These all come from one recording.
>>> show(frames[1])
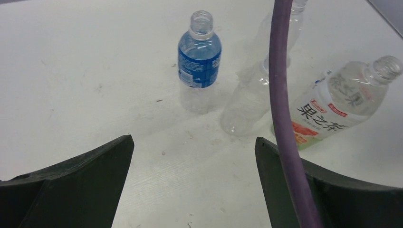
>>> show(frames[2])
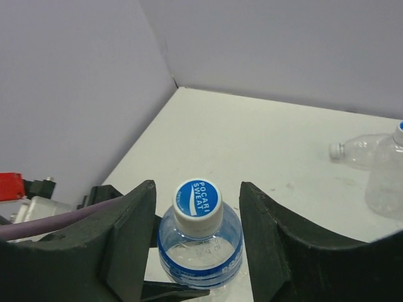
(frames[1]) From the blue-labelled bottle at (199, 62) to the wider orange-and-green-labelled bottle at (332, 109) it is 188 mm.
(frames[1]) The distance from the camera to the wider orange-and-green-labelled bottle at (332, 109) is 271 mm.
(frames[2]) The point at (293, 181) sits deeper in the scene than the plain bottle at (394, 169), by 189 mm.
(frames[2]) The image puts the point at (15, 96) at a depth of 551 mm.
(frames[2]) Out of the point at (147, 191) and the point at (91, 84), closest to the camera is the point at (147, 191).
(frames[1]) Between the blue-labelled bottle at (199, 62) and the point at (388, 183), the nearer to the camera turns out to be the blue-labelled bottle at (199, 62).
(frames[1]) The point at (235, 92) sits 334 mm from the camera.
